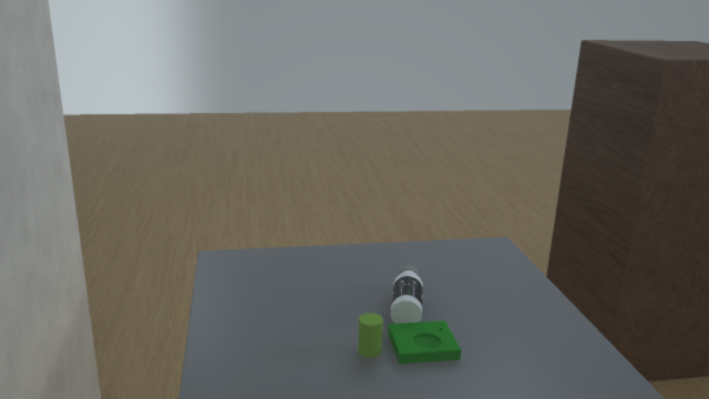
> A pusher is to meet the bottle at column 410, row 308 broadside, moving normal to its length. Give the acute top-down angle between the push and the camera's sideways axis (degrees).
6
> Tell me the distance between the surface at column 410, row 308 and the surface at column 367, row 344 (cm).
9.6
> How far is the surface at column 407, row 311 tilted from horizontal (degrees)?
90
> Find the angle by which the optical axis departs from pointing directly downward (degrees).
70
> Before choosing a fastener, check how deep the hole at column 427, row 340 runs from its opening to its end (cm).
0.5
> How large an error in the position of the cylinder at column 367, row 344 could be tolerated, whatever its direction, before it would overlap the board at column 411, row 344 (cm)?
1.7
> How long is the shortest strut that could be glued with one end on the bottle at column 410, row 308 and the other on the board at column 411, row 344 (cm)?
0.5
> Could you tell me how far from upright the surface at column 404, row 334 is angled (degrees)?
90
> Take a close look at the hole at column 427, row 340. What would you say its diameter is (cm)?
3.6
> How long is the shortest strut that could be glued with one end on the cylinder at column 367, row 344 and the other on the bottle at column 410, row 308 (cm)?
5.3
